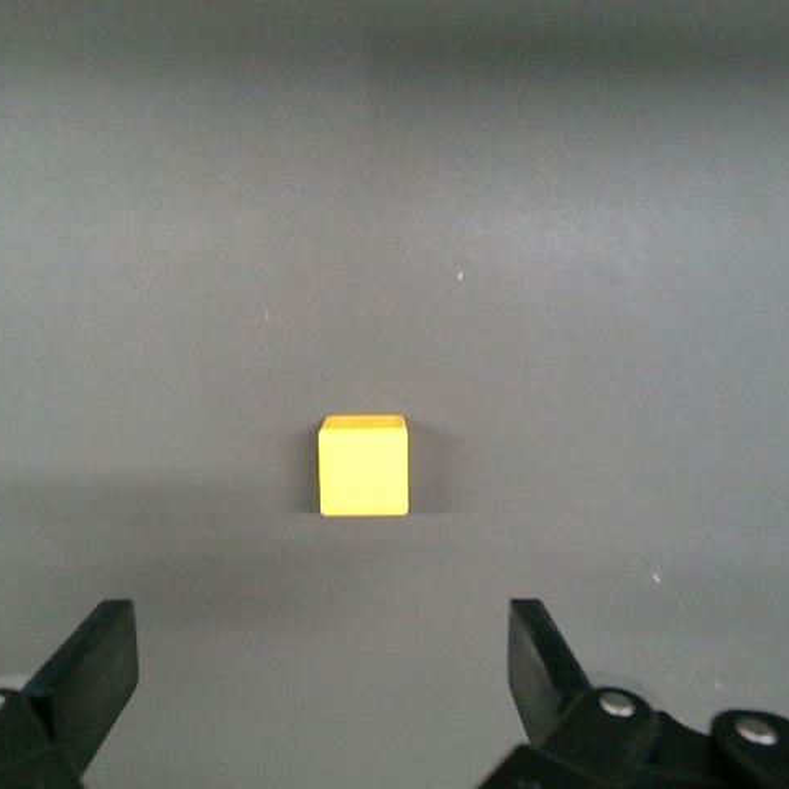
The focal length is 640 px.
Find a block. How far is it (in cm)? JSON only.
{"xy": [364, 451], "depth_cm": 35.8}
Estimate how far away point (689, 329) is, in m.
0.396
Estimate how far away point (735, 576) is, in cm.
41.1
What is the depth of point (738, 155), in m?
0.384
